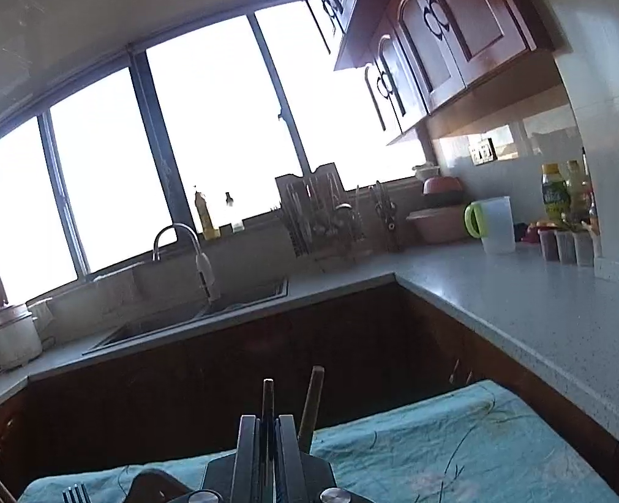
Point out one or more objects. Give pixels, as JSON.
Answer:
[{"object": "thin dark stem", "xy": [267, 398]}]

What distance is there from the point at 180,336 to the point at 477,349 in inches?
34.92

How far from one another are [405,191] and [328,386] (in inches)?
34.48

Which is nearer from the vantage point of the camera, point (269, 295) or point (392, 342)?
point (392, 342)

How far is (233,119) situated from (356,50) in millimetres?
713

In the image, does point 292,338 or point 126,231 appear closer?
point 292,338

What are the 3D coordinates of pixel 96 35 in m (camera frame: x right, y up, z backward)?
(-1.030, 1.207, -1.515)

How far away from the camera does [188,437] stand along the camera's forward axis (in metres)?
1.160

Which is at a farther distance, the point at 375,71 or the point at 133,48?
the point at 133,48

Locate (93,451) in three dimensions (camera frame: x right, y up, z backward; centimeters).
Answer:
(-83.7, -75.5, -113.9)

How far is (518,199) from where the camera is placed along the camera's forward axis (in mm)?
1201

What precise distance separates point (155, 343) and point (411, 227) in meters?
1.085

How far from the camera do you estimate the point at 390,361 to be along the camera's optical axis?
3.792 feet

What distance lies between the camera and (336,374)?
115.9 cm

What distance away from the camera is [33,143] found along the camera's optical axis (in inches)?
68.71

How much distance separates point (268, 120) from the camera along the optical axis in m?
1.830

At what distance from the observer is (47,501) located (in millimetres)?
373

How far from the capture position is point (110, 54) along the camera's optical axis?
1.721 m
